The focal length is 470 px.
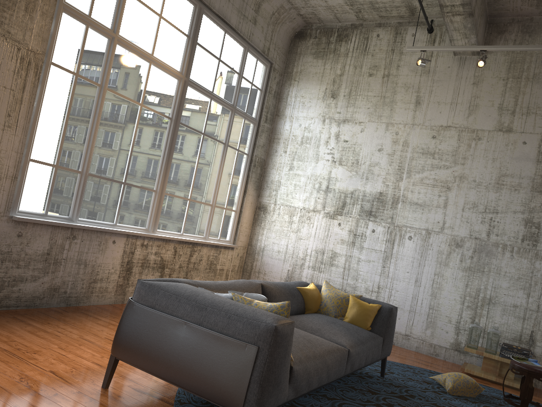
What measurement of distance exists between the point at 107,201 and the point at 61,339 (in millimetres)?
2069

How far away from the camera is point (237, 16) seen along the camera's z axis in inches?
291

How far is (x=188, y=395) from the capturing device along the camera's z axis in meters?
3.59

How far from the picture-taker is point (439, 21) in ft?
25.0

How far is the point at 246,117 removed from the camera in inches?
322

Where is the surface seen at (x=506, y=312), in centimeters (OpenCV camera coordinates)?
(335, 134, 667)

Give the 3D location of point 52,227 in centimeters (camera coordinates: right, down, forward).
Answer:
(-240, 9, 517)

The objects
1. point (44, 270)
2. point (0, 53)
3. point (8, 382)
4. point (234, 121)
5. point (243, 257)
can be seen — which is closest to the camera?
point (8, 382)

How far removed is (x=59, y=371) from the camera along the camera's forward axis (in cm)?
353

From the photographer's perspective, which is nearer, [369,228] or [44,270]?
[44,270]

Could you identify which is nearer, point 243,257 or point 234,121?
point 234,121

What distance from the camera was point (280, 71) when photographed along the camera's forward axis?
8.78 meters

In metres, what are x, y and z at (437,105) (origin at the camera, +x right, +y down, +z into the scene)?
(2.65, -1.81, 7.47)

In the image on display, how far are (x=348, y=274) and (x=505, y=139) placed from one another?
3.16 m

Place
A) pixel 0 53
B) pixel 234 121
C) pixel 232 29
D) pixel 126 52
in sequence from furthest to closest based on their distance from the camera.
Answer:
pixel 234 121
pixel 232 29
pixel 126 52
pixel 0 53

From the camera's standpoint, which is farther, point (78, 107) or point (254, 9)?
point (254, 9)

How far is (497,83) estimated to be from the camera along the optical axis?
23.3 ft

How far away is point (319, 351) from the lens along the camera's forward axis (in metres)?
3.67

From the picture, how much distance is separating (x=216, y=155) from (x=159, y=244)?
1.82 meters

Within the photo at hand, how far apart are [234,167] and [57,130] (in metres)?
3.47

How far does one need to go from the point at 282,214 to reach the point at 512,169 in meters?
3.77

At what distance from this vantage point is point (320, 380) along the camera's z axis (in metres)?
3.54

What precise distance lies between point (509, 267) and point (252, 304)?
16.2 ft
